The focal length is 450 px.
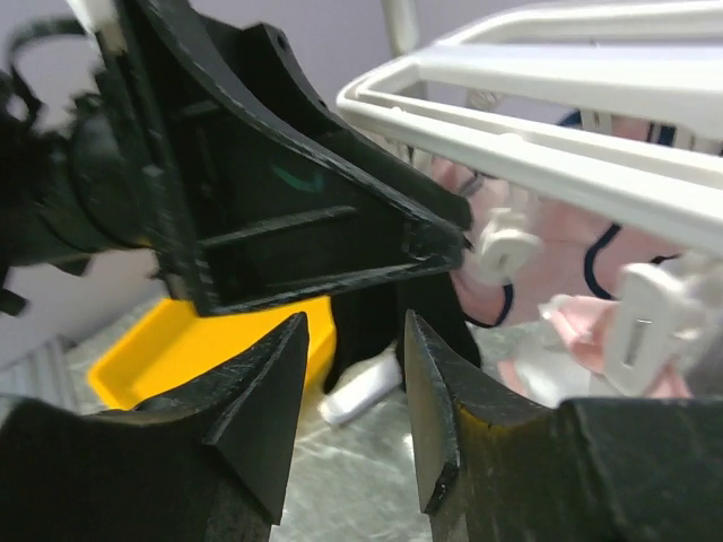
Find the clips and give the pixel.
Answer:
(504, 244)

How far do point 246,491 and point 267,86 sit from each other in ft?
0.508

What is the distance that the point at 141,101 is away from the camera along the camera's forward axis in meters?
0.131

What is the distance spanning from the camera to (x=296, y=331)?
0.129 m

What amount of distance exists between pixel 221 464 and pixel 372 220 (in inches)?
3.35

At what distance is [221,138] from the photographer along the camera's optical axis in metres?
0.139

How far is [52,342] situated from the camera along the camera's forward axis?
2.314ft

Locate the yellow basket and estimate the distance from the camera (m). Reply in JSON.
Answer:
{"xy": [186, 350], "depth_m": 0.642}

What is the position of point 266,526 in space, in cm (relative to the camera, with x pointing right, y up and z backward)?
(-2.3, -5.7, -9.7)

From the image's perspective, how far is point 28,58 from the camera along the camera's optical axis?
1.601 feet

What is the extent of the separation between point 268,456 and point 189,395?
1.10 inches

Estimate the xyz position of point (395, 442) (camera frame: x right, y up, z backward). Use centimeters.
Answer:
(3.0, -19.9, -50.9)

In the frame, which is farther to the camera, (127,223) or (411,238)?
(127,223)

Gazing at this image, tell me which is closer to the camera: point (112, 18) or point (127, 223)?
point (112, 18)

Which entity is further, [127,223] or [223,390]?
[127,223]

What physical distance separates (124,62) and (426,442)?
0.135 meters

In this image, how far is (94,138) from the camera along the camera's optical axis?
0.520ft

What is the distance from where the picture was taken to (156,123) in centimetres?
12.8

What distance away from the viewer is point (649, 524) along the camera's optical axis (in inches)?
1.12
